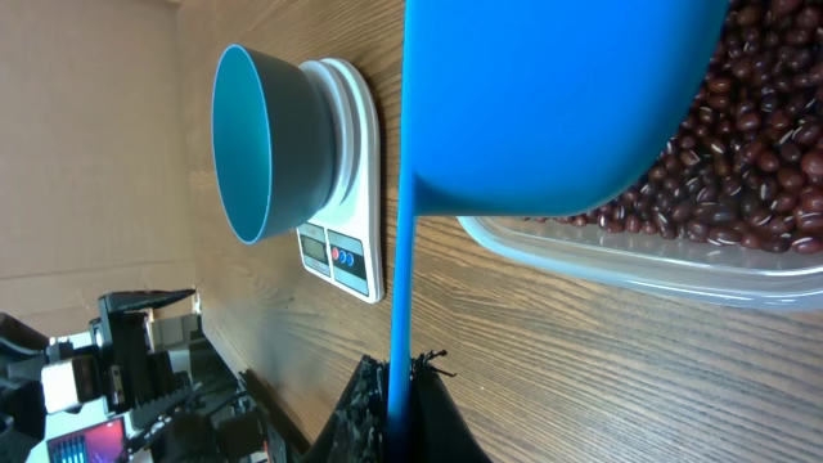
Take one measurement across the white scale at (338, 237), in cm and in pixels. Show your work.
Physical size ≈ 21.4 cm
Edges: (336, 59), (340, 287)
Size in pixels = √((340 - 336)² + (287 - 59)²) = 228 px
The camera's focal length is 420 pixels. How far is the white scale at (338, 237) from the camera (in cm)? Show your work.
Distance = focal length × physical size / size in pixels = 420 × 21.4 / 228 = 39.4 cm
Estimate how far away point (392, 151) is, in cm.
35.5
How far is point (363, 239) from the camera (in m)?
0.368
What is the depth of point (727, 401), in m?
0.181
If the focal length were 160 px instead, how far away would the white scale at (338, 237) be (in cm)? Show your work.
Distance = focal length × physical size / size in pixels = 160 × 21.4 / 228 = 15.0 cm
